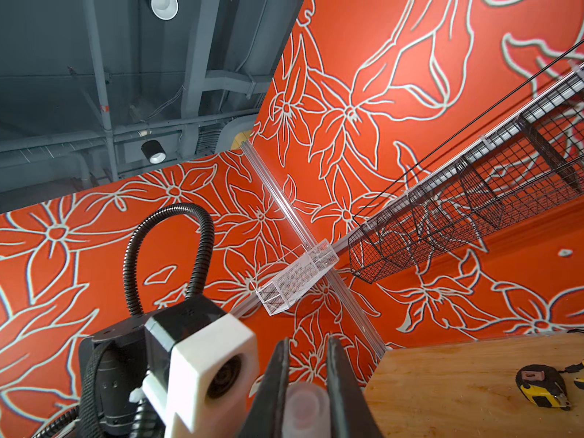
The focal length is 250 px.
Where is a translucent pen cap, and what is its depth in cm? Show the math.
Pixel: (306, 405)
Edges: (284, 409), (330, 409)
Size in pixels = 330 − 284 = 46 px
Actual size ≈ 1.2 cm
Distance from the camera = focal length × actual size / size in pixels = 250 × 1.2 / 46 = 6.5 cm
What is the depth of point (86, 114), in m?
2.28
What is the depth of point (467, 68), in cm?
48.0
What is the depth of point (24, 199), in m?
2.17
